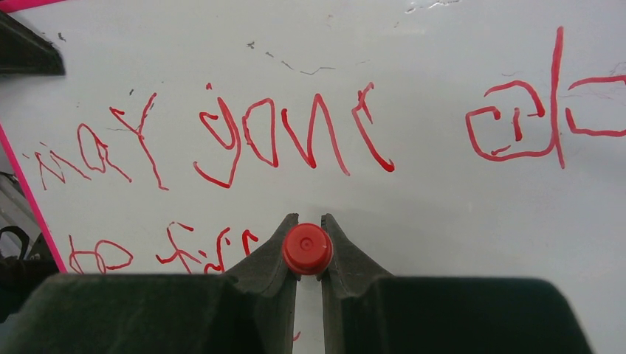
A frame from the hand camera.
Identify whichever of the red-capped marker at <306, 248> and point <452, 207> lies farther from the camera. point <452, 207>
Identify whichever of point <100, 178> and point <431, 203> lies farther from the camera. point <100, 178>
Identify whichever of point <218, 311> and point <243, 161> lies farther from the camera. point <243, 161>
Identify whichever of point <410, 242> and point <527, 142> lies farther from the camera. point <410, 242>
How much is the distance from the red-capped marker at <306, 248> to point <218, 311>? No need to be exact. 6 cm
